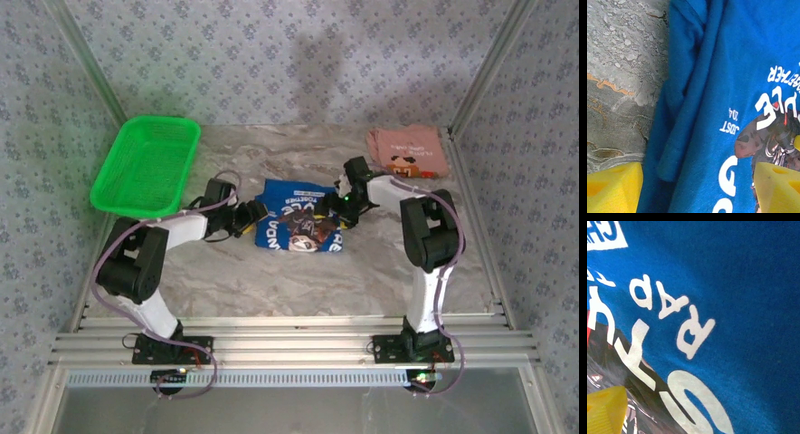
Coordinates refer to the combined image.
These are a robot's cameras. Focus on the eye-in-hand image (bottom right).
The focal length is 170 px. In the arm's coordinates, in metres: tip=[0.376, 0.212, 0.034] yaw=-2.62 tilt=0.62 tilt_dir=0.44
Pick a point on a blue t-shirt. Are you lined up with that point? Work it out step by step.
Blue t-shirt: pixel (753, 287)
Going straight down, the gripper lands at: (684, 393)
Gap right in the picture ≈ 0.027 m
Gap up in the picture ≈ 0.057 m
Picture right, in the arm's axes = (cos(yaw), sin(yaw)) = (cos(-2.62), sin(-2.62)) = (-0.867, -0.498)
Picture up, in the arm's axes = (-sin(yaw), cos(yaw)) = (0.498, -0.867)
Move = gap right × picture right + gap up × picture up = 0.027 × (-0.867, -0.498) + 0.057 × (0.498, -0.867) = (0.005, -0.063) m
Goal = tip + move = (0.376, 0.212) + (0.005, -0.063) = (0.381, 0.149) m
Length of the move = √(0.005² + (-0.063)²) = 0.063 m
Lined up (within 0.02 m)? 0.063 ≥ 0.02, so no
